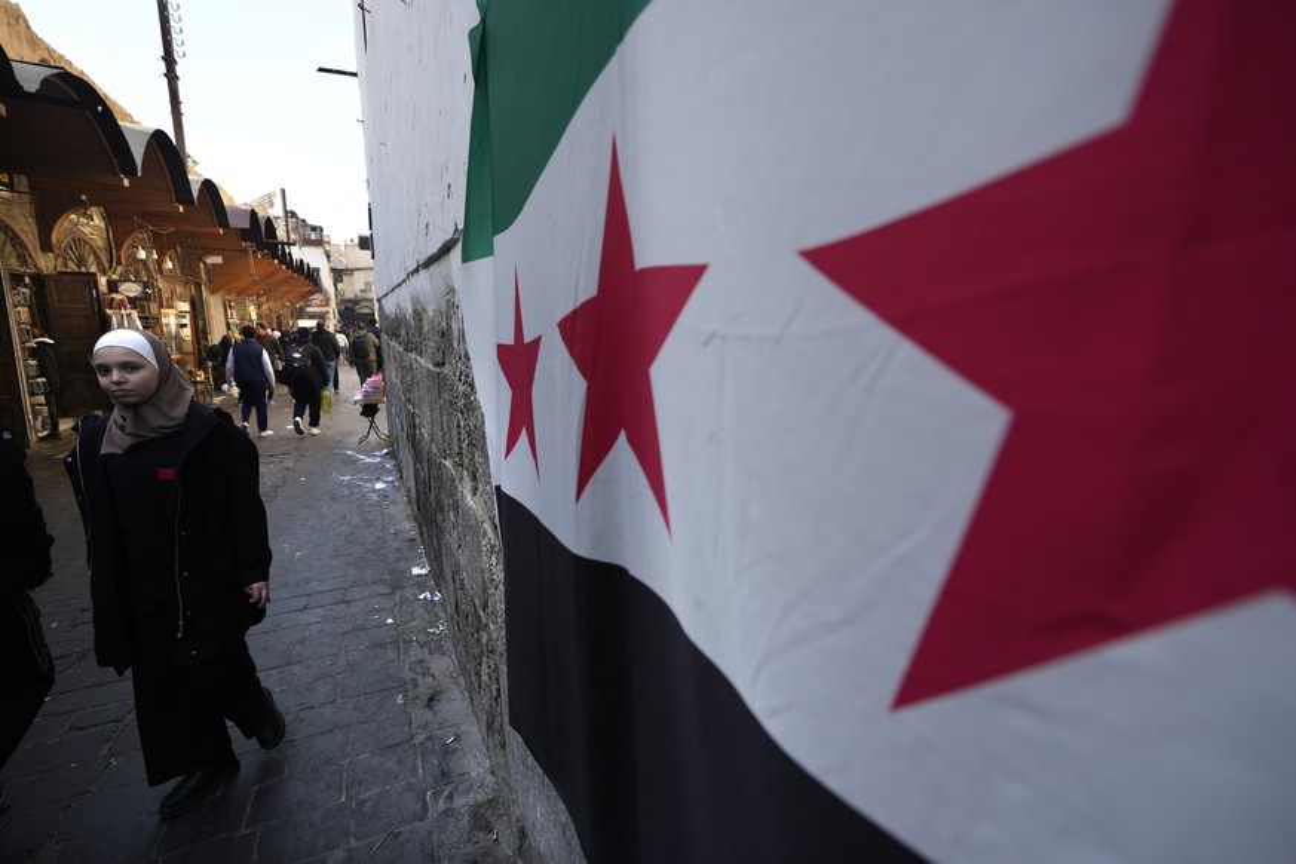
Guess the length of the person in dark jacket at pixel (172, 566).
[A] 12 feet
[B] 4 feet
[C] 7 feet
[D] 3 feet

B

Does the black winter coat at pixel (189, 539) measure wider than 4 feet across?
[A] No
[B] Yes

A

Give the depth of the long black skirt relative to the camera.
[A] 26 feet
[B] 7 feet
[C] 14 feet
[D] 4 feet

B

Width of the person in dark jacket at pixel (172, 566) greater than 0.66 feet?
[A] Yes
[B] No

A

